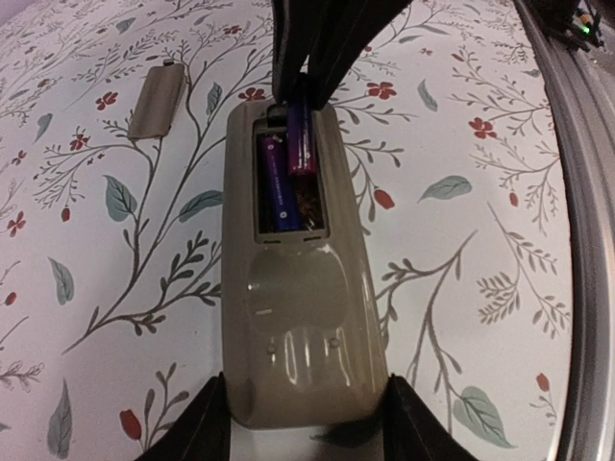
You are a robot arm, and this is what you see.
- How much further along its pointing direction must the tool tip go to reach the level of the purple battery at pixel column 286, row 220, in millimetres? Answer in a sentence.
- The remaining forward travel before the fingers are even with the purple battery at pixel column 286, row 220 is 33 mm.
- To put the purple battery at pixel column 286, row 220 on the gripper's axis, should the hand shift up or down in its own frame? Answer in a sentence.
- For pointing at the purple battery at pixel column 286, row 220, the required vertical shift in the tool frame is up.
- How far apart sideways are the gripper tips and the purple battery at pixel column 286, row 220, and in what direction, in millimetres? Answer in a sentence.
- Relative to the jaws, the side-to-side position of the purple battery at pixel column 286, row 220 is 6 mm to the left.
